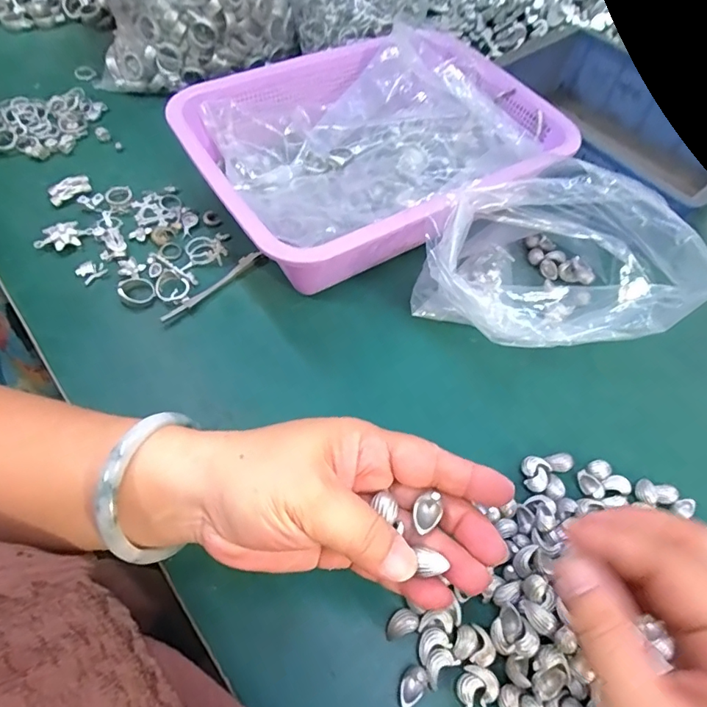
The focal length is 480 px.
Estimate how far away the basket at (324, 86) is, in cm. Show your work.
Edges: (222, 204), (509, 73)
True span ≈ 28.2 cm
Span in pixels = √((509 − 222)² + (204 − 73)²) = 315 px
Distance from the camera = focal length × true span ÷ span in pixels = 480 × 28.2 ÷ 315 = 43.0 cm
